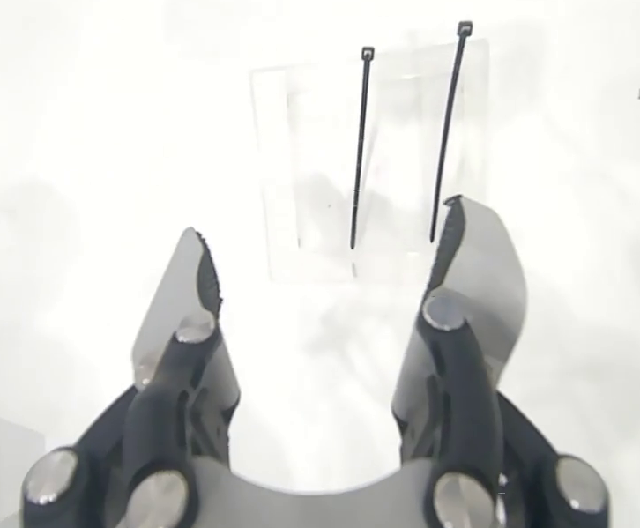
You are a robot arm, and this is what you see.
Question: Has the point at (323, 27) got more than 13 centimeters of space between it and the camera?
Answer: Yep

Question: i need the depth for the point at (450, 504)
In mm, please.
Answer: 62

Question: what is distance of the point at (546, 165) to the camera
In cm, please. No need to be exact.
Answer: 17

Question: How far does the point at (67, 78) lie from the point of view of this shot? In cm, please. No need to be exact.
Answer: 22

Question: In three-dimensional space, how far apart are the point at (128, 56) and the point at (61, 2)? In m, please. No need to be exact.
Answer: 0.05

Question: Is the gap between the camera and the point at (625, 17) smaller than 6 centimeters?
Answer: Nope

